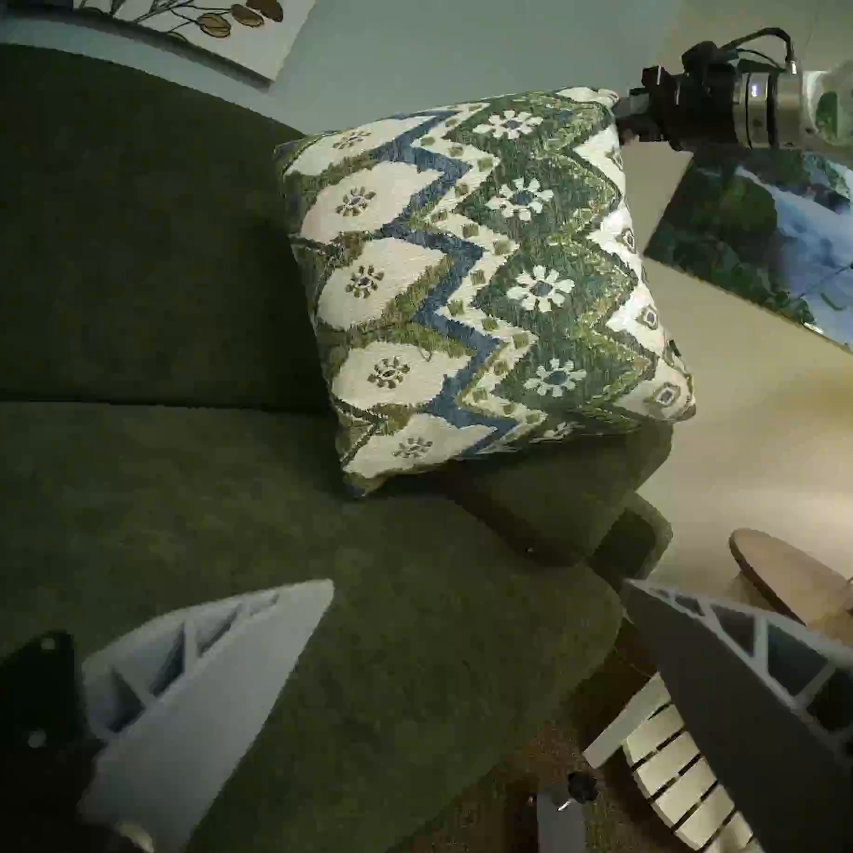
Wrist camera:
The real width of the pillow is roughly 0.35 m.
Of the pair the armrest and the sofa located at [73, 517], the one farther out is the armrest.
